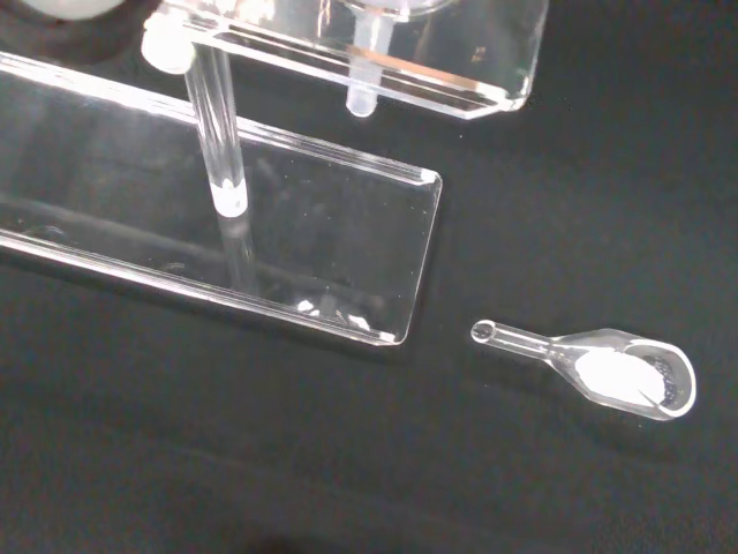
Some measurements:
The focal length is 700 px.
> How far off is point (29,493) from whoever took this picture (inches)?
11.6 inches
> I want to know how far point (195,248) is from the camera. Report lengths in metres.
0.338 metres
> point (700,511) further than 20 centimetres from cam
Yes
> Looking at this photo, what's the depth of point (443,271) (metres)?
0.349 metres
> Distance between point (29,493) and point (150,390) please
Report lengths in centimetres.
6.2 centimetres
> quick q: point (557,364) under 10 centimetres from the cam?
No
